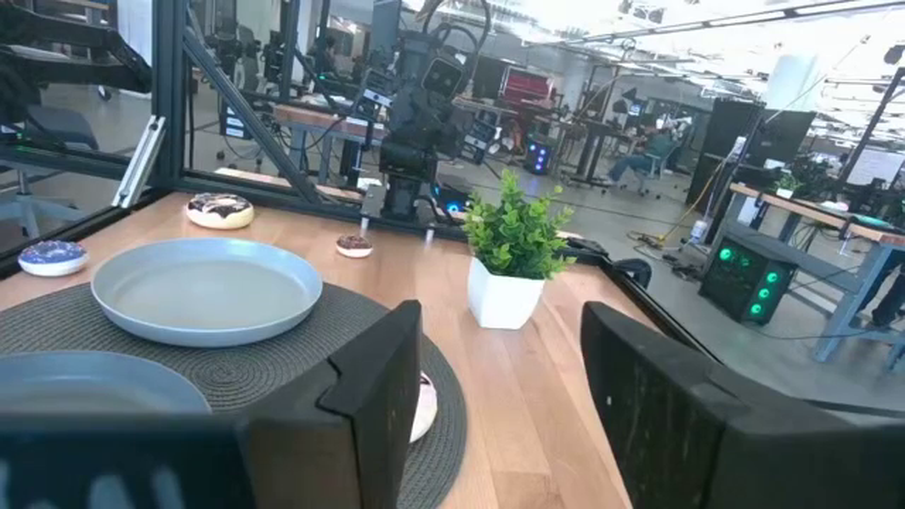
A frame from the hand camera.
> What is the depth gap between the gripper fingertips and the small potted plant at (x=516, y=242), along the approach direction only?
13.8 in
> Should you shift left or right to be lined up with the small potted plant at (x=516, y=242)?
right
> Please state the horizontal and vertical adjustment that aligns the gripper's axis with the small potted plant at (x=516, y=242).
right 2.2 in and down 3.9 in
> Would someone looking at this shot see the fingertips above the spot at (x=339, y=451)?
yes
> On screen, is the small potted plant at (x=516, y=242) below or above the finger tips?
above
